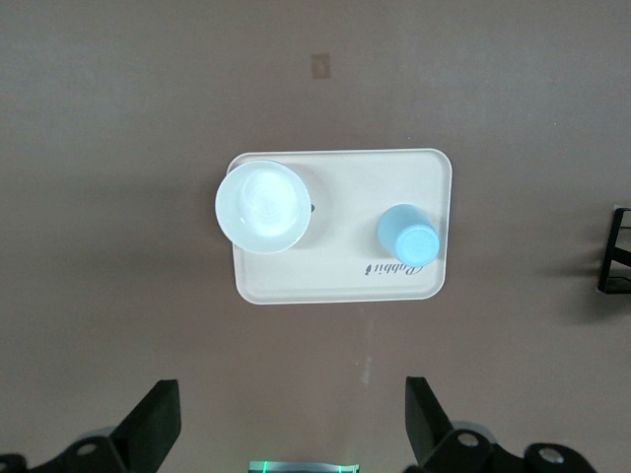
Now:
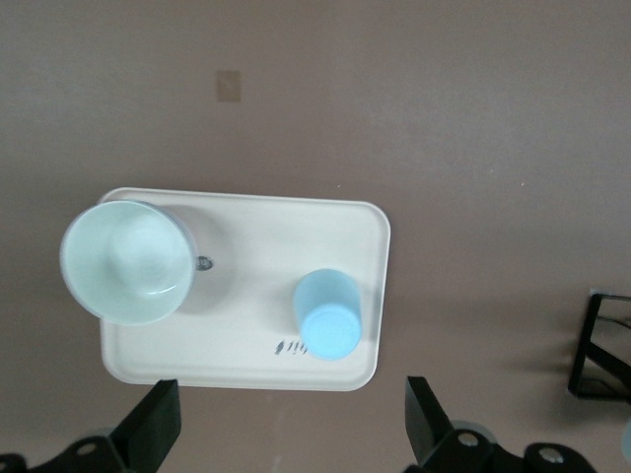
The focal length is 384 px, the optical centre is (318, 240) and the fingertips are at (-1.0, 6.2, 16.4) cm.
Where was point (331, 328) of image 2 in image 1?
[418, 242]
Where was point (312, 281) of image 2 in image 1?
[392, 214]
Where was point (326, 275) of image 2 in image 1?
[403, 208]
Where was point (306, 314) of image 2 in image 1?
[396, 235]
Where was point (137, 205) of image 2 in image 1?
[266, 162]
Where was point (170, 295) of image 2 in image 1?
[288, 231]
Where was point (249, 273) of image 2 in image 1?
[343, 212]
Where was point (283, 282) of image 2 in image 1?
[369, 217]
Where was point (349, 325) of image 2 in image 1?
[431, 239]
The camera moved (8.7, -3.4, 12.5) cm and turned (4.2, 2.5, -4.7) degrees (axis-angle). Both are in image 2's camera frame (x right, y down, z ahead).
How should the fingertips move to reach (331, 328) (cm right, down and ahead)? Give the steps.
In image 1: (418, 242)
Lens distortion: small
Corrected for the turn = (418, 242) rotated by (-4.2, -2.5, 4.7) degrees = (399, 277)
Parallax in x = 399 - 331 = 68 px
Pixels from centre = 399 - 318 = 81 px
Depth = (focal length * move right - pixels from centre * move ahead) / parallax = (384 * 8.7 - 81 * 12.5) / 68 = (3340.8 - 1012.5) / 68 = 2328.3 / 68 = 34.2 cm
Right of the camera = (x - centre x) * depth / focal length = (331 - 318) * 34.2 / 384 = 1.2 cm
Down from the camera = (y - centre y) * depth / focal length = (328 - 240) * 34.2 / 384 = 7.8 cm
Offset = (right, down, depth) - fingertips = (1.2, 7.8, 34.2) - (-1.0, 6.2, 16.4) = (2.2, 1.6, 17.8) cm
If I closed now, would that point be between the fingertips? no
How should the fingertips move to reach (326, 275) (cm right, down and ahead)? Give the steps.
In image 1: (403, 208)
Lens distortion: small
Corrected for the turn = (403, 208) rotated by (-4.2, -2.5, 4.7) degrees = (387, 243)
Parallax in x = 387 - 326 = 61 px
Pixels from centre = 387 - 318 = 69 px
Depth = (focal length * move right - pixels from centre * move ahead) / parallax = (384 * 8.7 - 69 * 12.5) / 61 = (3340.8 - 862.5) / 61 = 2478.3 / 61 = 40.6 cm
Right of the camera = (x - centre x) * depth / focal length = (326 - 318) * 40.6 / 384 = 0.8 cm
Down from the camera = (y - centre y) * depth / focal length = (275 - 240) * 40.6 / 384 = 3.7 cm
Offset = (right, down, depth) - fingertips = (0.8, 3.7, 40.6) - (-1.0, 6.2, 16.4) = (1.8, -2.5, 24.2) cm
If I closed now, would that point be between the fingertips? no
